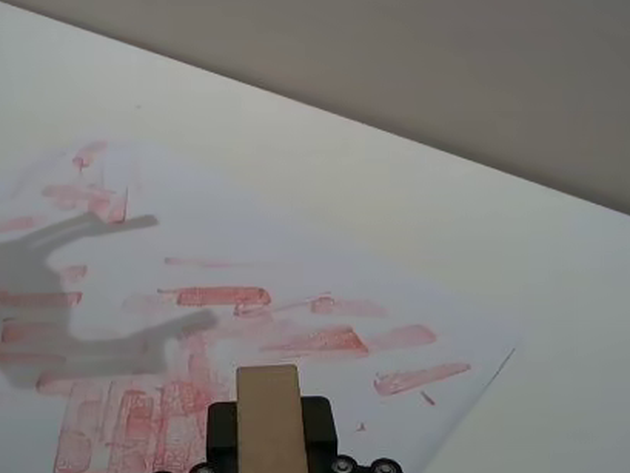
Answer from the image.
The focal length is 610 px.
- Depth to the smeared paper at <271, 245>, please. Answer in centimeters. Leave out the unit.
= 31.8
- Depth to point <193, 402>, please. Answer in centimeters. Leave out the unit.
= 22.8
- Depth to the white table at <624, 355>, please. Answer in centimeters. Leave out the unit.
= 27.8
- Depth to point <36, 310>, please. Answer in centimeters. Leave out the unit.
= 26.2
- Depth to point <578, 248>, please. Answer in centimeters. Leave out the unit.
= 33.7
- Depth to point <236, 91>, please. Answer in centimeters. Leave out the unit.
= 47.5
